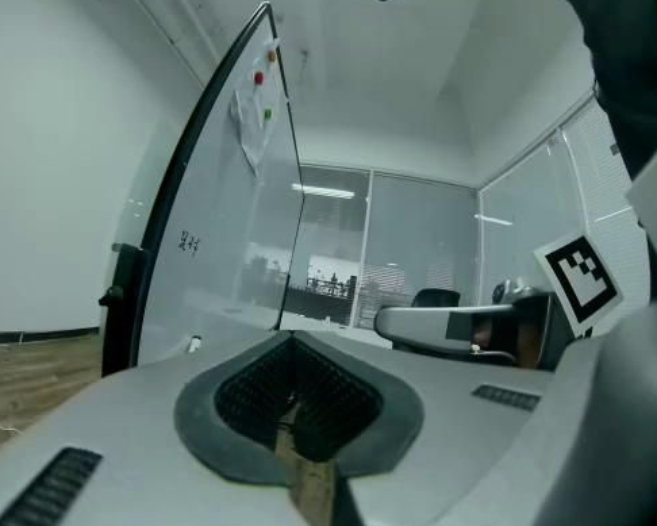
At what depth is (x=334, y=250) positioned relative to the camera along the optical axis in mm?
1991

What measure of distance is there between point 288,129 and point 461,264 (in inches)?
83.47

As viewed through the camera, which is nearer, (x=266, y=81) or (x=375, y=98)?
(x=266, y=81)

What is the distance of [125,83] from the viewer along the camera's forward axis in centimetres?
79.4

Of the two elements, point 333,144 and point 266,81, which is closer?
point 266,81

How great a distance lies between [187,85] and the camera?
1461 millimetres

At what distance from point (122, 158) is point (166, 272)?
206.1cm

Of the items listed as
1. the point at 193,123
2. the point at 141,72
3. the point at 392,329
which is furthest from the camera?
the point at 141,72

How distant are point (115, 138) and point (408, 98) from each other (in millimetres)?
3229

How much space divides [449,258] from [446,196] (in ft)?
2.155

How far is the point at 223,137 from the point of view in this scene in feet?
0.834

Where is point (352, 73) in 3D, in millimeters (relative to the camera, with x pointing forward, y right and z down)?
(1864, 381, -2238)

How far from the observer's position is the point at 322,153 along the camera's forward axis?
1.999 m

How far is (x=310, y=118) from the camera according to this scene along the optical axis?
2.022 meters

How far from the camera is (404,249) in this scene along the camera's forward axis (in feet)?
6.572

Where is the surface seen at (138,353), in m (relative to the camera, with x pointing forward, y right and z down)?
(0.169, -0.211, 0.115)

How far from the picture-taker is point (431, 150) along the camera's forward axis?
6.611 feet

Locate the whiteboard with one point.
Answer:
(256, 222)
